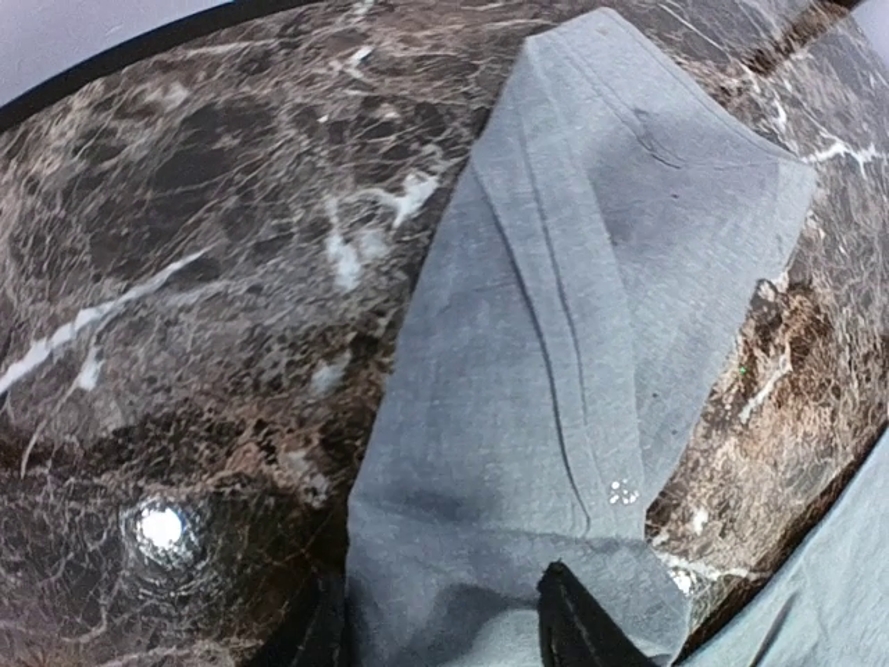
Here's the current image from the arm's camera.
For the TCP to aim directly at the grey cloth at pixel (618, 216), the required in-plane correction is 5 cm right and 6 cm up.
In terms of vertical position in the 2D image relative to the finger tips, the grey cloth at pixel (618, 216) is further up.
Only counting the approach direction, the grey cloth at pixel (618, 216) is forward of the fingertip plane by 8 cm.
